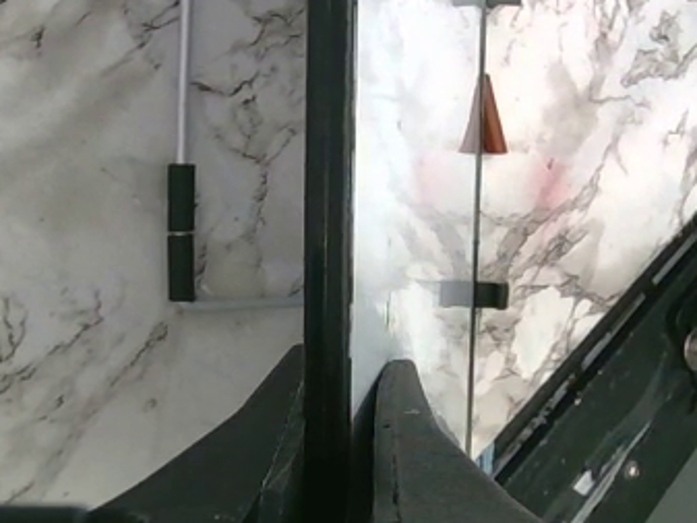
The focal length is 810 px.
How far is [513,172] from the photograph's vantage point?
43.4 centimetres

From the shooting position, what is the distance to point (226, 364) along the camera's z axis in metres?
0.34

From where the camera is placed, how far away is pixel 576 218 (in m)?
0.47

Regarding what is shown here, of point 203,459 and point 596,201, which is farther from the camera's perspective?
point 596,201

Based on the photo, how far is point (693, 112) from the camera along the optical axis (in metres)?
0.53

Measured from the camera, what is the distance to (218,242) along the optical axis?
0.33 metres

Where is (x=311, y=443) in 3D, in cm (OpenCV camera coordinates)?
(-0.5, 2.3, 10.4)

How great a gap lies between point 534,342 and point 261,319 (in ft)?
0.59

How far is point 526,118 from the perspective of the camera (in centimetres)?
43.6

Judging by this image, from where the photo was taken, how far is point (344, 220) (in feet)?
0.34

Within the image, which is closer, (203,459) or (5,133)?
(203,459)

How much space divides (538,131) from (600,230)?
0.08 metres

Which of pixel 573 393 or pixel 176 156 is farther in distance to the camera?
pixel 573 393

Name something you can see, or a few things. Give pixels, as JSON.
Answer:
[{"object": "grey wire stand", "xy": [185, 81]}]

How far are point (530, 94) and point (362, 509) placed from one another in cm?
36.3

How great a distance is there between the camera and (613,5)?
1.550 ft

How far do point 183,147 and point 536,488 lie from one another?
29.3cm

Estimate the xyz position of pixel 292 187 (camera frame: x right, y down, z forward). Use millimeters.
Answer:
(-24, -32, 352)
